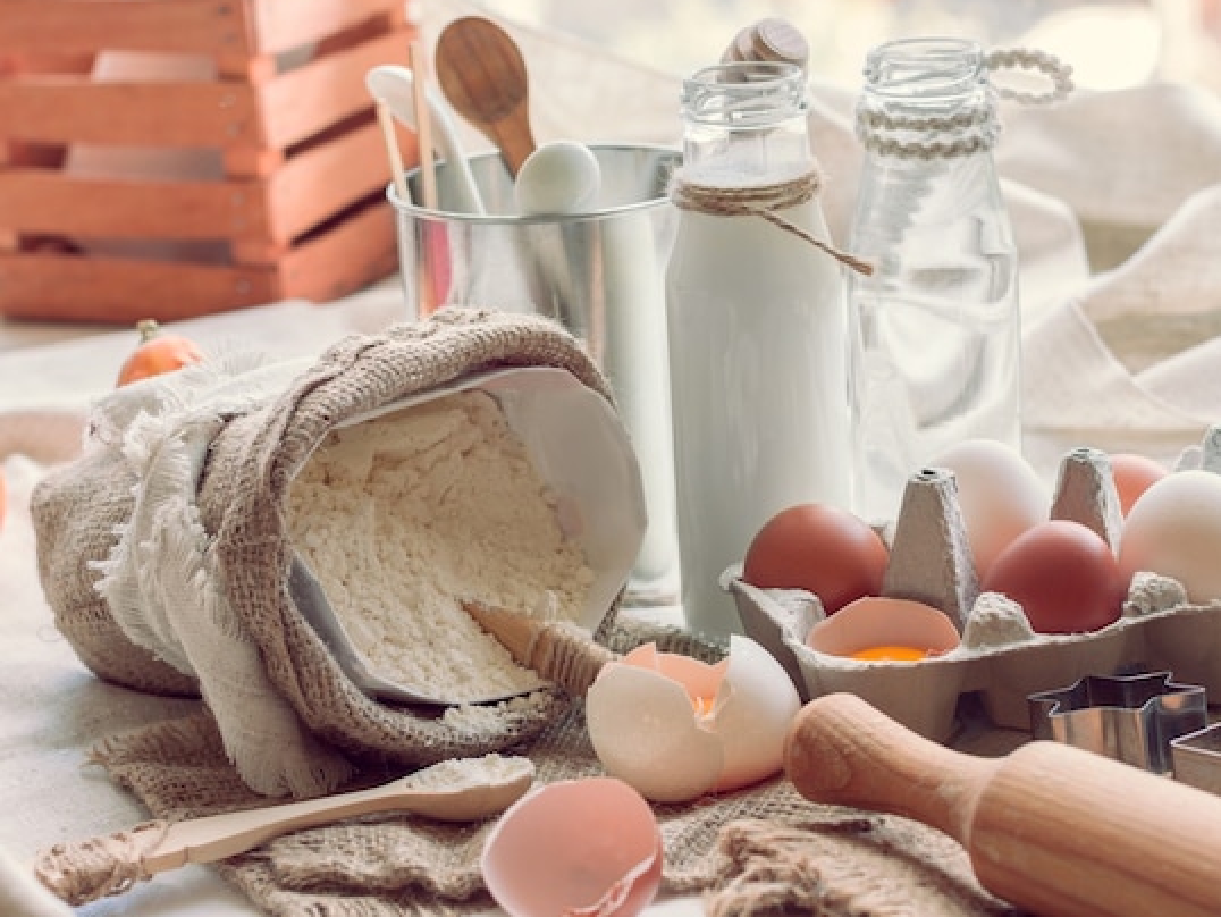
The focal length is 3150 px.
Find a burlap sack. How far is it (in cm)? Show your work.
Pixel: (262, 550)
Endpoints: (180, 691), (448, 309)
Size in pixels = sqrt((448 - 180)^2 + (691 - 309)^2) = 467 px
Actual size: about 14.7 cm
Distance = focal length * actual size / size in pixels = 3150 * 14.7 / 467 = 99.2 cm
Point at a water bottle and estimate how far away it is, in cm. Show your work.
Pixel: (929, 268)
Endpoints: (888, 518), (933, 37)
Size in pixels = sqrt((933 - 888)^2 + (518 - 37)^2) = 483 px
Actual size: about 17.3 cm
Distance = focal length * actual size / size in pixels = 3150 * 17.3 / 483 = 112.8 cm
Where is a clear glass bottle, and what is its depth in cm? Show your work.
Pixel: (750, 325)
Endpoints: (736, 629), (754, 62)
Size in pixels = sqrt((754 - 736)^2 + (629 - 62)^2) = 567 px
Actual size: about 19.4 cm
Distance = focal length * actual size / size in pixels = 3150 * 19.4 / 567 = 107.8 cm
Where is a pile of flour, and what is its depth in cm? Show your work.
Pixel: (434, 543)
Endpoints: (371, 421), (511, 693)
Size in pixels = sqrt((511 - 371)^2 + (693 - 421)^2) = 306 px
Actual size: about 10.2 cm
Distance = focal length * actual size / size in pixels = 3150 * 10.2 / 306 = 105.0 cm
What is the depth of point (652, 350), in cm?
112.8
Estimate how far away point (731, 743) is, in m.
0.976
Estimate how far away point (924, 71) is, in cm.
108.2
